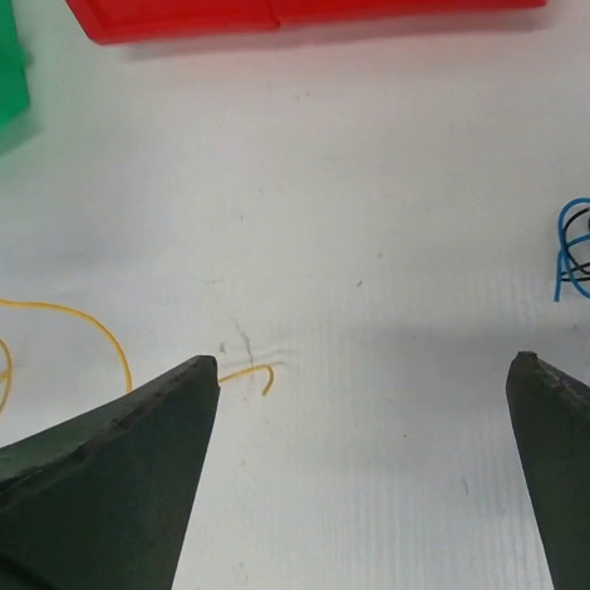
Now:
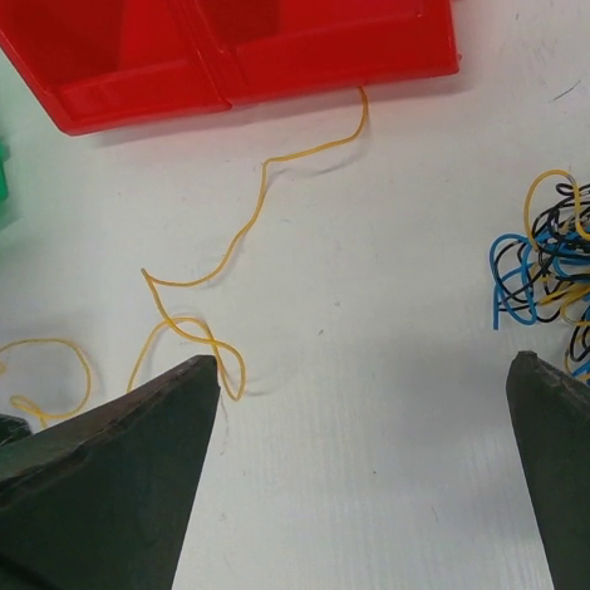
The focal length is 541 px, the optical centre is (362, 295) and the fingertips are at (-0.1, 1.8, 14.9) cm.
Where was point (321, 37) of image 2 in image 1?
out of view
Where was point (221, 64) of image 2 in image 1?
out of view
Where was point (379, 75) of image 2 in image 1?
[454, 2]
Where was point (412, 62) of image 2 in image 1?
out of view
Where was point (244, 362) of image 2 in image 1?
[272, 311]
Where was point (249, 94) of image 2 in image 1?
[303, 12]
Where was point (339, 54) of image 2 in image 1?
out of view
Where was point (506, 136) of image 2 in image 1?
[589, 85]
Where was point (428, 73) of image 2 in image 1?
[512, 4]
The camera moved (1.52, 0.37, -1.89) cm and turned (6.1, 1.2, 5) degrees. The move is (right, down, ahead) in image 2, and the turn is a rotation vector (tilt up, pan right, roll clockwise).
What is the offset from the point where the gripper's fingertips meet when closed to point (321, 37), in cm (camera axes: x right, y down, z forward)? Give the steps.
Same point in image 1: out of view, so can't triangulate
Depth ~ 24.3 cm
Right of the camera = (x - centre x) * depth / focal length = (321 - 362) * 24.3 / 541 = -1.8 cm
Down from the camera = (y - centre y) * depth / focal length = (37 - 295) * 24.3 / 541 = -11.6 cm
From the fingertips = (right, down, depth) - fingertips = (-1.8, -11.6, 24.3) - (-0.1, 1.8, 14.9) = (-1.7, -13.4, 9.4) cm
Between the fingers? no
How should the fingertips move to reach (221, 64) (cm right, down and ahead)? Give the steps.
Same point in image 1: out of view, so can't triangulate
Depth ~ 26.3 cm
Right of the camera = (x - centre x) * depth / focal length = (221 - 362) * 26.3 / 541 = -6.9 cm
Down from the camera = (y - centre y) * depth / focal length = (64 - 295) * 26.3 / 541 = -11.2 cm
From the fingertips = (right, down, depth) - fingertips = (-6.9, -11.2, 26.3) - (-0.1, 1.8, 14.9) = (-6.8, -13.0, 11.4) cm
Between the fingers? no
